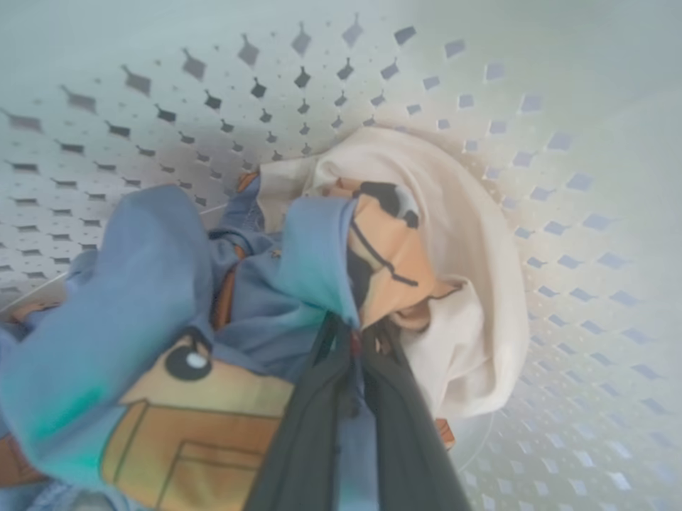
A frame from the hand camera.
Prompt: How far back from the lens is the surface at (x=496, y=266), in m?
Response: 0.121 m

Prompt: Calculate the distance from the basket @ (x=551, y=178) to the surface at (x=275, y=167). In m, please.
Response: 0.088 m

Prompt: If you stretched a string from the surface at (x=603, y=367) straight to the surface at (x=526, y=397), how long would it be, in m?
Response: 0.054 m

